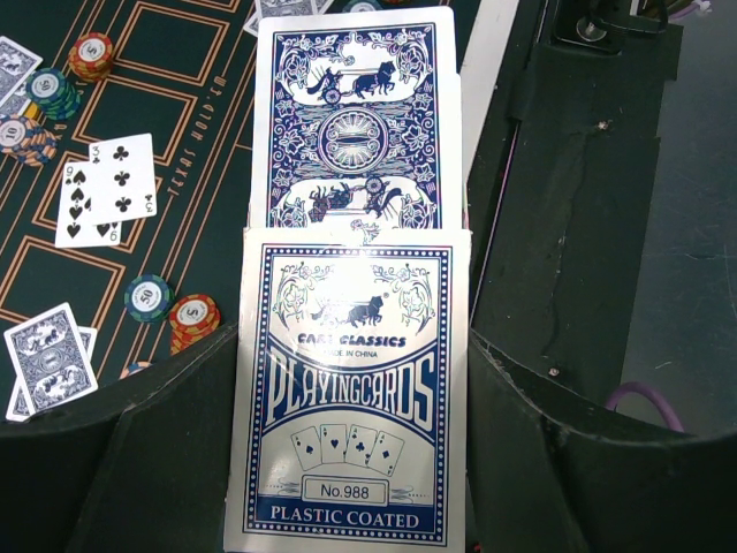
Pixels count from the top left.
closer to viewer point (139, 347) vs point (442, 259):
point (442, 259)
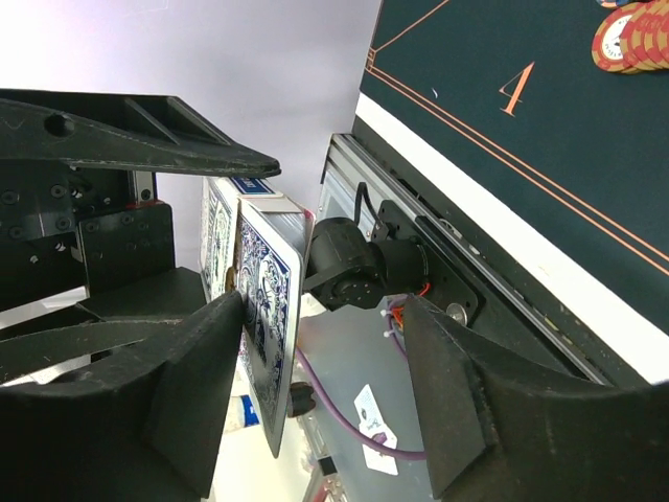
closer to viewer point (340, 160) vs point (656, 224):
point (656, 224)
